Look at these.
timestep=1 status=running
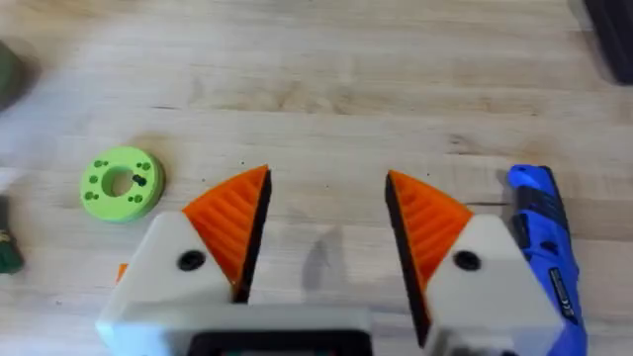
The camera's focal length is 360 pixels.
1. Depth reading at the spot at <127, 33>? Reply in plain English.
Its depth is about 19.8 inches.
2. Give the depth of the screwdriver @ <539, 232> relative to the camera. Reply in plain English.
Somewhere near 14.1 inches.
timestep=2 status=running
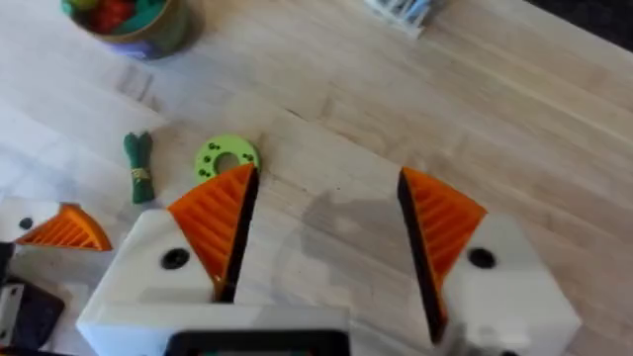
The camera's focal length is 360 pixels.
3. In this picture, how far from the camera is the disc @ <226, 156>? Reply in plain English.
The depth is 20.5 inches.
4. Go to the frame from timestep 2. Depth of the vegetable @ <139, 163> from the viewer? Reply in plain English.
About 20.0 inches.
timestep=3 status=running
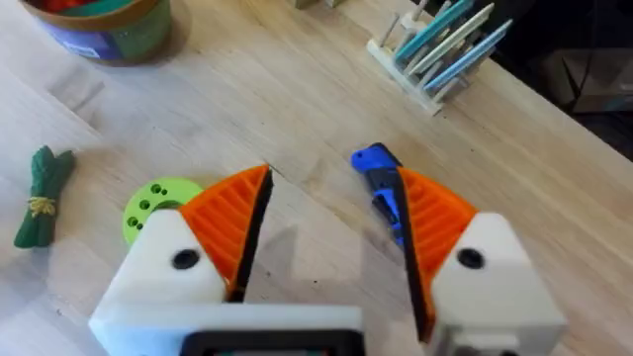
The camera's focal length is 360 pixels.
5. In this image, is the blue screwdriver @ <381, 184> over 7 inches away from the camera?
Yep
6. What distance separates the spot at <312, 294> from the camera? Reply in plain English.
14.9 inches, roughly.
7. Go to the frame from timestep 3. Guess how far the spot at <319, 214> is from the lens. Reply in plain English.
It's about 16.0 inches away.
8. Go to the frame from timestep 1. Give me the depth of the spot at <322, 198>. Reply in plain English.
It's 16.3 inches away.
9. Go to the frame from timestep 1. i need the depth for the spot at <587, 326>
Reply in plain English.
That's 14.3 inches.
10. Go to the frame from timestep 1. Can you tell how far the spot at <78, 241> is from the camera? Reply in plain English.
The spot at <78, 241> sits about 16.1 inches away.
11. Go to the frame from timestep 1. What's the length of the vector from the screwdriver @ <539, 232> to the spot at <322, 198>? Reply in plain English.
It comes to 8.8 inches.
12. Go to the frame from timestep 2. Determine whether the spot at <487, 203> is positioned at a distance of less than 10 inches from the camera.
Nope
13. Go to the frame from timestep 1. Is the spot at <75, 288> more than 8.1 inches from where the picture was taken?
Yep
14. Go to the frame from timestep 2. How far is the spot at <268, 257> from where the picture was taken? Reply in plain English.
Somewhere near 20.2 inches.
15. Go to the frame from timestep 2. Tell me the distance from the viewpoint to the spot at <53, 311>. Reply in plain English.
Approximately 19.5 inches.
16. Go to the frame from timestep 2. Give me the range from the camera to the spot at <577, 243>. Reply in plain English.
20.4 inches from the camera.
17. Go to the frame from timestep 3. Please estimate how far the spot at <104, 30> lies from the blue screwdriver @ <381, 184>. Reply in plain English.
I get 12.4 inches.
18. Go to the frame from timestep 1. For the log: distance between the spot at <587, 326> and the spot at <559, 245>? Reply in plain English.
Estimated: 3.6 inches.
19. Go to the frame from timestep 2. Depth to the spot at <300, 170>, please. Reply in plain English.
Roughly 20.7 inches from the viewpoint.
